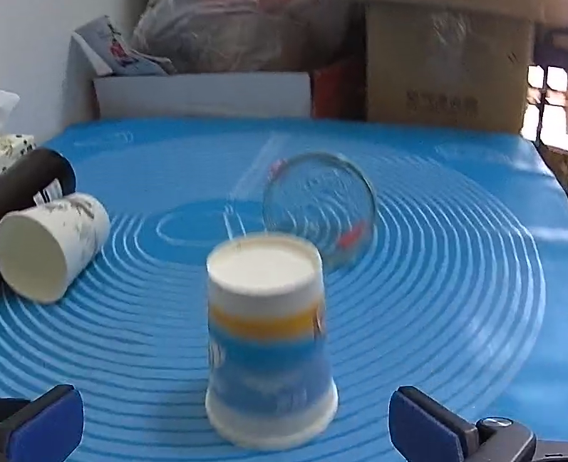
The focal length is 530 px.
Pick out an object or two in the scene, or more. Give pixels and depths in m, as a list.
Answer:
- blue mat (497, 311): 0.344 m

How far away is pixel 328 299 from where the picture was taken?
1.195 feet

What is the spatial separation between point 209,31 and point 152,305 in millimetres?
560

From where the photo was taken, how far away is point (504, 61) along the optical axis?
69.6 cm

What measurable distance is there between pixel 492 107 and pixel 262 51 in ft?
1.149

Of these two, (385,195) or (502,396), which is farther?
(385,195)

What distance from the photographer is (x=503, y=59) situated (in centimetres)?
69.5

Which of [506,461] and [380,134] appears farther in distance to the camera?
[380,134]

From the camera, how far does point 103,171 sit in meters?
0.608

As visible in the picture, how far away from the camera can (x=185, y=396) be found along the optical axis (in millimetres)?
282

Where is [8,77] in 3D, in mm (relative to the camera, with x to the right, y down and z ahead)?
(-377, -221, 648)

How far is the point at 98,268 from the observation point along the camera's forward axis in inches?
16.03

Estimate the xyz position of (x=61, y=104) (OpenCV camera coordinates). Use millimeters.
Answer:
(-349, -206, 779)

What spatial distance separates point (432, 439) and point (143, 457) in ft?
0.581

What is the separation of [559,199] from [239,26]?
523 mm

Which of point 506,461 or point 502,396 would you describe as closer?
point 506,461

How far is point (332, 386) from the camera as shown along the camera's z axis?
0.873 ft

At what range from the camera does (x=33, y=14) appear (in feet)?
2.227
